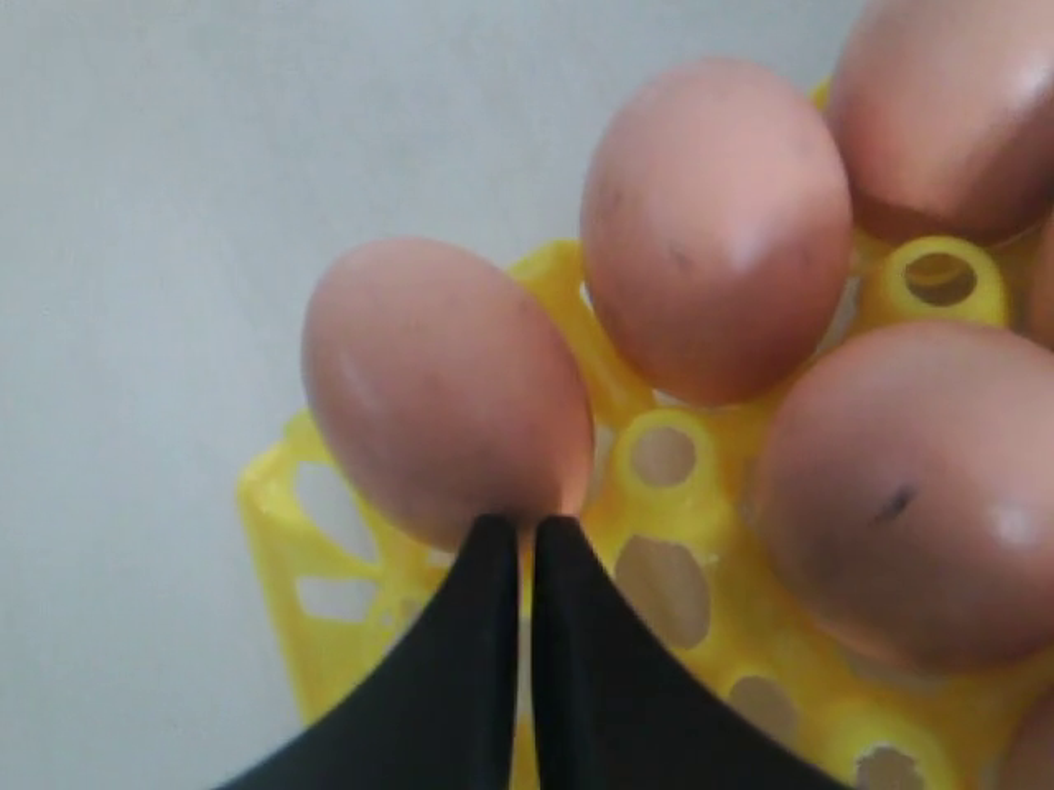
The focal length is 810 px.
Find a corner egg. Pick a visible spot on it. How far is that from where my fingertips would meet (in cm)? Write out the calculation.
Where the fingertips would meet: at (521, 575), depth ≈ 12.0 cm
Corner egg: at (437, 379), depth ≈ 11.1 cm
Forward = object depth − fingertip depth = 11.1 − 12.0 = -0.9 cm
Right of the fingertips ≈ -1.1 cm
Down from the fingertips ≈ -2.9 cm
Distance = √(forward² + right² + down²) = √((-0.9)² + (-1.1)² + (-2.9)²) = 3.2 cm
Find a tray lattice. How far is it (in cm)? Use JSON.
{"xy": [289, 512], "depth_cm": 15.8}
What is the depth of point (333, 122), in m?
0.254
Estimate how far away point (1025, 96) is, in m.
0.113
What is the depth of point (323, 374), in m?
0.116
